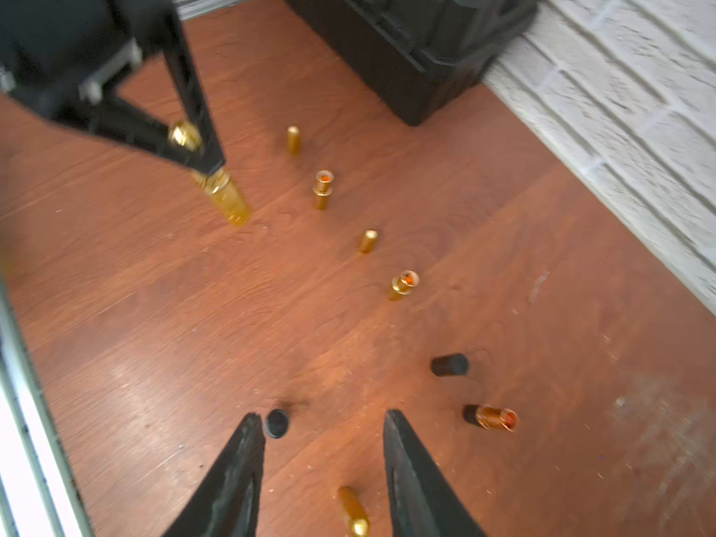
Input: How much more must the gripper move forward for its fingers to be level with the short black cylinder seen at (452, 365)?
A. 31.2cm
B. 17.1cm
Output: B.
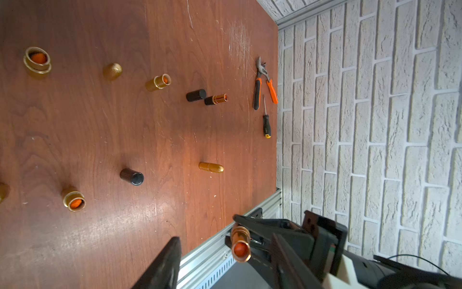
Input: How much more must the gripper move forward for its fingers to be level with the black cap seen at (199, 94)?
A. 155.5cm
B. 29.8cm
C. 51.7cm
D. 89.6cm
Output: B.
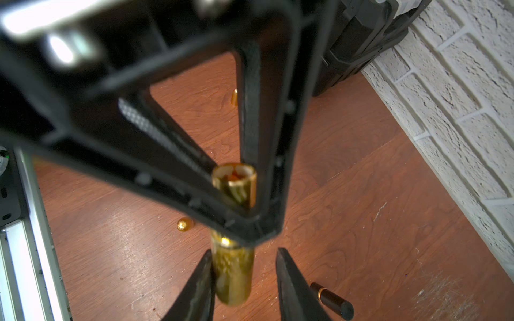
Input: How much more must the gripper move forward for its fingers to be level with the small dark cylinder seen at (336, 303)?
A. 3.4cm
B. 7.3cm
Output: B.
